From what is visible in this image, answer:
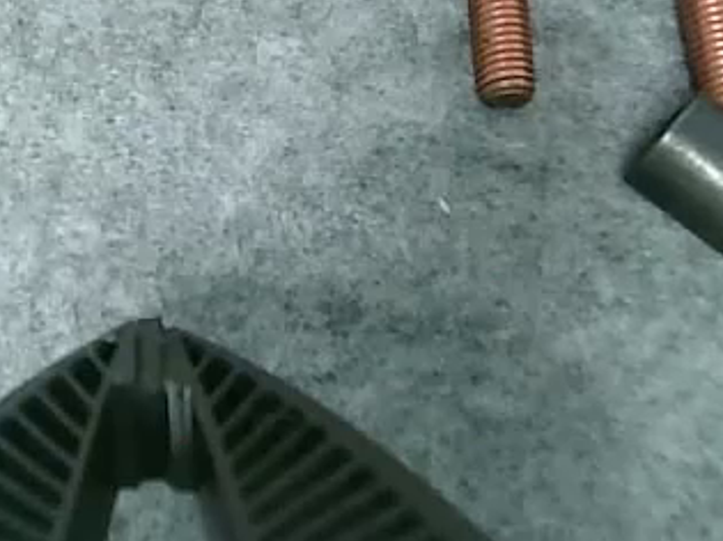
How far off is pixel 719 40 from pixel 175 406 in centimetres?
11.0

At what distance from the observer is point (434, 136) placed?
17.4 centimetres

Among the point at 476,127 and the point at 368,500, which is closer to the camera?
the point at 368,500

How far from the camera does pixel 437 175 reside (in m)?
0.173

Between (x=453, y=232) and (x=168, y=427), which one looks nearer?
(x=168, y=427)

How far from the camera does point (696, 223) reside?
0.166 meters

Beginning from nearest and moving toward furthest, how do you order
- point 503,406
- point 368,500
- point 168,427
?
point 368,500 < point 168,427 < point 503,406

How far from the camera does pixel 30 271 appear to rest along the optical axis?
0.162 m

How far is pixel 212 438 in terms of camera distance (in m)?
0.108

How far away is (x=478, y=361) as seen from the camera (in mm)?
166

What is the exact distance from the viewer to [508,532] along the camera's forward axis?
160 mm

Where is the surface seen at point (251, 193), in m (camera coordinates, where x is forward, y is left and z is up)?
(0.169, 0.018, 0.013)

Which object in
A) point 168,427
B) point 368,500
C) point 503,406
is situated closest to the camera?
point 368,500

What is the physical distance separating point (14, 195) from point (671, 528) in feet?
0.369

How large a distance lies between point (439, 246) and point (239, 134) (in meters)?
0.038

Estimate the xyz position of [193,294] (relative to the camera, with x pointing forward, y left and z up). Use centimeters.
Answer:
(16.4, 2.7, -0.4)

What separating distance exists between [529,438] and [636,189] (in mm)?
43

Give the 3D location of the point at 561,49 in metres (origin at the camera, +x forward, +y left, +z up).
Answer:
(0.181, -0.034, 0.038)

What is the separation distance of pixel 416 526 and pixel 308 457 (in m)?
0.015

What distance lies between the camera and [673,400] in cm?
16.8

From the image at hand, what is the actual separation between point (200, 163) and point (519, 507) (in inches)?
2.84

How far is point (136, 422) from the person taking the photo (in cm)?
11.8

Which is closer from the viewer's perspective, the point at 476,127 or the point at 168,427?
the point at 168,427
